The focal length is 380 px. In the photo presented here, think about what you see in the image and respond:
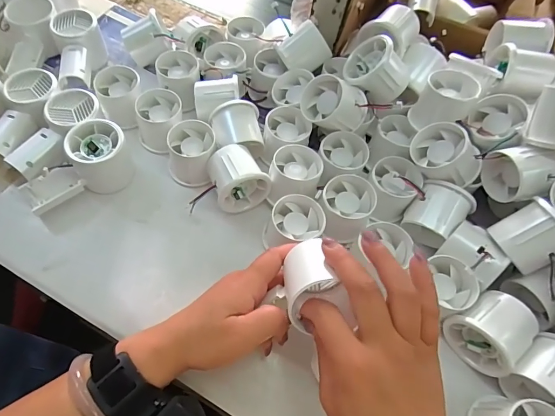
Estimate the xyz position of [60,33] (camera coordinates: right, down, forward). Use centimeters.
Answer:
(-26.6, -21.4, 44.0)

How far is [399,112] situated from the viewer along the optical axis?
44.3 cm

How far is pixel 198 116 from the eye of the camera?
0.43 meters

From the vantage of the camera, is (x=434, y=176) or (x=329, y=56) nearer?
(x=434, y=176)

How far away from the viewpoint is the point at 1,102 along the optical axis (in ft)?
1.29

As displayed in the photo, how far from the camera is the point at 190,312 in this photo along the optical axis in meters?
0.29

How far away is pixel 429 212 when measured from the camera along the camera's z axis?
38.6 cm

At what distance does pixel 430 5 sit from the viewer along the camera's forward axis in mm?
507

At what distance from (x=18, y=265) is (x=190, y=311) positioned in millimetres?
188

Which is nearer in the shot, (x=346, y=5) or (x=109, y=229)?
(x=109, y=229)

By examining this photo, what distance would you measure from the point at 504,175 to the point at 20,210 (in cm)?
49.3

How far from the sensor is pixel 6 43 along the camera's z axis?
0.48 m

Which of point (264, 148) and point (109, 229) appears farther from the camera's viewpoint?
point (264, 148)

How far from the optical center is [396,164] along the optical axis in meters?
0.41

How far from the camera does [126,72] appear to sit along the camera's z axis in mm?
442

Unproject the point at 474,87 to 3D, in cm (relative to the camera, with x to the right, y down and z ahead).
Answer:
(19.9, -12.3, 40.3)

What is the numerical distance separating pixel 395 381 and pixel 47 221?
34.9cm

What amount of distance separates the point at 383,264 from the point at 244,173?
0.563 ft

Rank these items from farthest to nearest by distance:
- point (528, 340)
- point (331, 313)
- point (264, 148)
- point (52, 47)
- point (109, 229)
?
point (52, 47) > point (264, 148) > point (109, 229) > point (528, 340) > point (331, 313)

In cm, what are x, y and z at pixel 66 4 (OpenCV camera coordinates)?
(-29.9, -28.9, 50.9)

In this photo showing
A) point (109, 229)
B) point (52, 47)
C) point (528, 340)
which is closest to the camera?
point (528, 340)

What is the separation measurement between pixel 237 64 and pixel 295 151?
0.14m

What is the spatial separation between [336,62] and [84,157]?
31.6 cm
